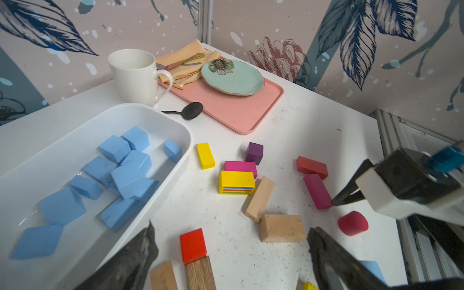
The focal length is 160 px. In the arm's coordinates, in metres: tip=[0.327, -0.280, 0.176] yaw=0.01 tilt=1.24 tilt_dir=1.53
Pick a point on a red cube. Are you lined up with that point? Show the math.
Red cube: pixel (192, 240)
Spot straight below the gripper: (211, 273)
Error right in the image: about -0.028 m
Error up in the image: about 0.030 m
Image right, in the arm's axes = (cos(yaw), sin(yaw)) = (cos(0.01), sin(0.01)) = (1.000, 0.010)
Image up, in the arm's axes = (-sin(yaw), cos(yaw)) = (-0.010, 1.000)
Move = error right * image right + error up * image up = -0.028 * (1.000, 0.010) + 0.030 * (-0.010, 1.000) = (-0.028, 0.030) m
Goal = tip + move = (0.327, -0.280) + (-0.028, 0.030) = (0.299, -0.250) m
Length of the move = sqrt((-0.028)^2 + 0.030^2) = 0.041 m
Lined up (within 0.02 m)? 0.041 >= 0.02, so no
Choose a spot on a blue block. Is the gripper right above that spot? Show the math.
Blue block: pixel (61, 206)
Spot straight below the gripper: (211, 273)
Error right in the image: about -0.195 m
Error up in the image: about 0.057 m
Image right, in the arm's axes = (cos(yaw), sin(yaw)) = (cos(0.01), sin(0.01)) = (1.000, 0.010)
Image up, in the arm's axes = (-sin(yaw), cos(yaw)) = (-0.010, 1.000)
Move = error right * image right + error up * image up = -0.195 * (1.000, 0.010) + 0.057 * (-0.010, 1.000) = (-0.196, 0.055) m
Goal = tip + move = (0.327, -0.280) + (-0.196, 0.055) = (0.131, -0.225) m
Length of the move = sqrt((-0.196)^2 + 0.055^2) = 0.204 m
Lined up (within 0.02 m)? 0.204 >= 0.02, so no
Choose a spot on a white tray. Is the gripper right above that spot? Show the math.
White tray: pixel (89, 243)
Spot straight below the gripper: (211, 273)
Error right in the image: about -0.160 m
Error up in the image: about 0.028 m
Image right, in the arm's axes = (cos(yaw), sin(yaw)) = (cos(0.01), sin(0.01)) = (1.000, 0.010)
Image up, in the arm's axes = (-sin(yaw), cos(yaw)) = (-0.010, 1.000)
Move = error right * image right + error up * image up = -0.160 * (1.000, 0.010) + 0.028 * (-0.010, 1.000) = (-0.160, 0.026) m
Goal = tip + move = (0.327, -0.280) + (-0.160, 0.026) = (0.167, -0.254) m
Length of the move = sqrt((-0.160)^2 + 0.026^2) = 0.162 m
Lined up (within 0.02 m)? 0.162 >= 0.02, so no
